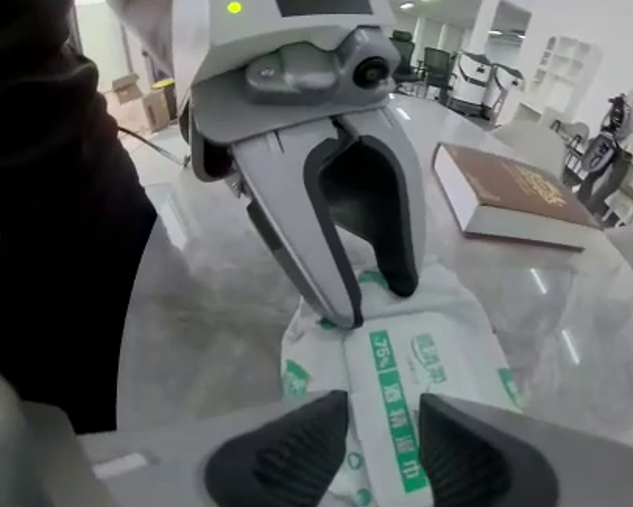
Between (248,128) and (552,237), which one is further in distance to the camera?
(552,237)

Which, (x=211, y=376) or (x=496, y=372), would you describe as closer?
(x=496, y=372)

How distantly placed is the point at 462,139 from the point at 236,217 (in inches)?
19.75

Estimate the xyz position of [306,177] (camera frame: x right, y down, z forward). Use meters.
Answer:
(-0.005, -0.034, 0.107)

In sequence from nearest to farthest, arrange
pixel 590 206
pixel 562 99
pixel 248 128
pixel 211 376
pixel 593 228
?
pixel 248 128 < pixel 211 376 < pixel 593 228 < pixel 590 206 < pixel 562 99

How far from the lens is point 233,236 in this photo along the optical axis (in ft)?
0.83

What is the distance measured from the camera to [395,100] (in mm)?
642

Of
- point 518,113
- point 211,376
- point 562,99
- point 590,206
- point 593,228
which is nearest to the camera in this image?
point 211,376

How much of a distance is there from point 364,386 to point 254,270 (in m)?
0.15

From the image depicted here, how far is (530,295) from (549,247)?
0.11m

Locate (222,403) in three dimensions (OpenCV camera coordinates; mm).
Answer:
(-67, 95, 140)

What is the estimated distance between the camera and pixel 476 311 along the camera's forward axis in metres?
0.13

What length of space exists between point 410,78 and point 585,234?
13.651 feet

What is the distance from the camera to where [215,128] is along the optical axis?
0.294 feet

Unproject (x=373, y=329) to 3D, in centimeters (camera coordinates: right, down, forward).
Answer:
(3.0, 4.3, 12.4)

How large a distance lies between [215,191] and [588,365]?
474 millimetres

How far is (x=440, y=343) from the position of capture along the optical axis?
4.47 inches

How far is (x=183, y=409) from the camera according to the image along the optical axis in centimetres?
13.8

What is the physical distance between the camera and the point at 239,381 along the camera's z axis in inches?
5.89

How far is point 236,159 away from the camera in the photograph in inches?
3.82

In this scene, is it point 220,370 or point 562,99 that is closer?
point 220,370

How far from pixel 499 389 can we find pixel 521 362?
67mm

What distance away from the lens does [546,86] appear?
2150 mm
